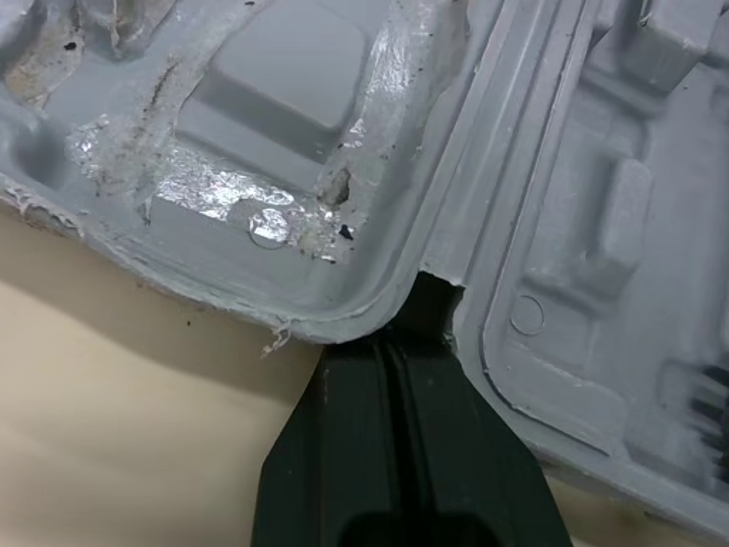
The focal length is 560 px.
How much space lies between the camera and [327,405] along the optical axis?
0.07 metres

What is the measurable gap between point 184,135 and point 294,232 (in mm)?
26

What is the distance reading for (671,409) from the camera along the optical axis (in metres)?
0.11

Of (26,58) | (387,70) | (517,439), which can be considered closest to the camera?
(517,439)

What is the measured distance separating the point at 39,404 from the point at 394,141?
80 millimetres

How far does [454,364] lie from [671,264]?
0.07 m

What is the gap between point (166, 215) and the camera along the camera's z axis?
0.297 feet

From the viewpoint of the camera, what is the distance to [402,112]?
0.353ft

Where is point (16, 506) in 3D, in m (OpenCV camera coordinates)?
(-0.060, 0.040, 0.089)

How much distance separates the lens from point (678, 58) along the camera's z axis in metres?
0.13

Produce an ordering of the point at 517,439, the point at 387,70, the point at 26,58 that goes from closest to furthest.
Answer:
the point at 517,439 → the point at 26,58 → the point at 387,70

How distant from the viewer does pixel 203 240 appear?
0.297 feet

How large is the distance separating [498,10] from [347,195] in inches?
1.91

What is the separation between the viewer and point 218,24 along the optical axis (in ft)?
0.34

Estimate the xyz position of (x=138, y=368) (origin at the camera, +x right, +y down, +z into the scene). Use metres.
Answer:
(-0.042, 0.018, 0.099)

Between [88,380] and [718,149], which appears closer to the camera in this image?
[88,380]

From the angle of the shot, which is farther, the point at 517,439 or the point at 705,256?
the point at 705,256

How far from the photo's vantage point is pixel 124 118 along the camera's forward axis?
9.4cm

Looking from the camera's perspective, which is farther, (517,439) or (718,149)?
(718,149)

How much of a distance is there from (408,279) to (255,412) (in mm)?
41

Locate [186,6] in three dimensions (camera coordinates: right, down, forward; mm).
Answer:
(-34, -50, 104)

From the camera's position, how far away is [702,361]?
11.7 cm

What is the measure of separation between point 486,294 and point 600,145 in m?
0.06
